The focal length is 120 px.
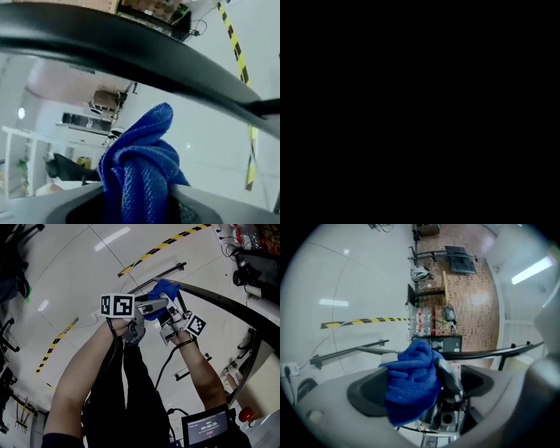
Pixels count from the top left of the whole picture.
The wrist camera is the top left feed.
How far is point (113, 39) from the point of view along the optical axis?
67mm

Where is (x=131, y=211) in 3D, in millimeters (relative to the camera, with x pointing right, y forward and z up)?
(-5, 62, -63)

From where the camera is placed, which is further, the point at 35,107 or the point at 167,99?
the point at 35,107

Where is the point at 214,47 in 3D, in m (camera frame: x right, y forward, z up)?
(0.488, 0.702, 0.429)

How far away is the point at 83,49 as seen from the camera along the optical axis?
63 mm

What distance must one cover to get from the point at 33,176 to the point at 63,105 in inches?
191.89

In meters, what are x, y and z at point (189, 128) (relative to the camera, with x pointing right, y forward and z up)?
(0.329, 0.785, -0.109)

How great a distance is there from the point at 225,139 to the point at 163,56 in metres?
0.600

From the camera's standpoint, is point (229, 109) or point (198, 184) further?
point (198, 184)

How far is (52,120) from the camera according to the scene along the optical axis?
510.4 centimetres

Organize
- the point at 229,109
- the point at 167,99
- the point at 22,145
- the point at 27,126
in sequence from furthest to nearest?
1. the point at 27,126
2. the point at 22,145
3. the point at 167,99
4. the point at 229,109

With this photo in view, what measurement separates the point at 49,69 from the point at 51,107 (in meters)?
3.090

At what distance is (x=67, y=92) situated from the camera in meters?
4.508

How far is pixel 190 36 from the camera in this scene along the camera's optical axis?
3.326ft

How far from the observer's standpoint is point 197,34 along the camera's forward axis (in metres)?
0.903

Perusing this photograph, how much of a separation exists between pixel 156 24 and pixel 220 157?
4.363 feet

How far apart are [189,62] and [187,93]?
2.2 cm

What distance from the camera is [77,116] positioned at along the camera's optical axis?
215.90 inches

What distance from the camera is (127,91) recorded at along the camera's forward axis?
3.869 metres

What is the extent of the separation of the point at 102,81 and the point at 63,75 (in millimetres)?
1210

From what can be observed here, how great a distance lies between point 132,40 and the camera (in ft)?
0.230

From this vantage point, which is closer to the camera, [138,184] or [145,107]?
[138,184]

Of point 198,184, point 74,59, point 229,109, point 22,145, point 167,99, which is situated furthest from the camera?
point 22,145
